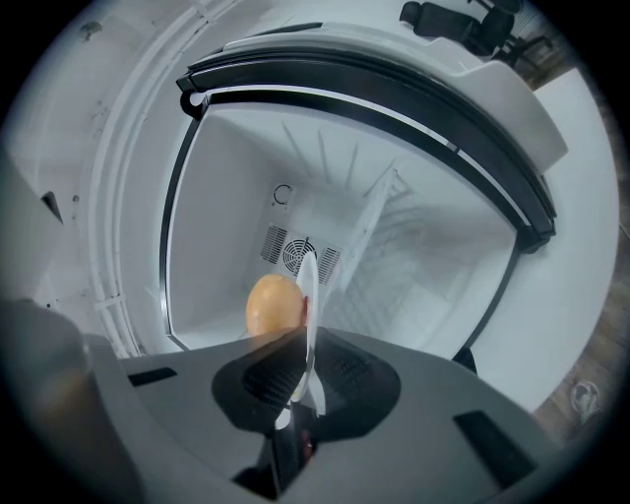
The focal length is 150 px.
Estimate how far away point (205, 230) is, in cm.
21.2
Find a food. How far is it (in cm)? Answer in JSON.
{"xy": [277, 303], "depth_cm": 14.0}
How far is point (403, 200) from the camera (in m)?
0.205
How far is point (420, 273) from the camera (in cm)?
27.0
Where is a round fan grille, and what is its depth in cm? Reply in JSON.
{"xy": [296, 249], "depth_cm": 34.5}
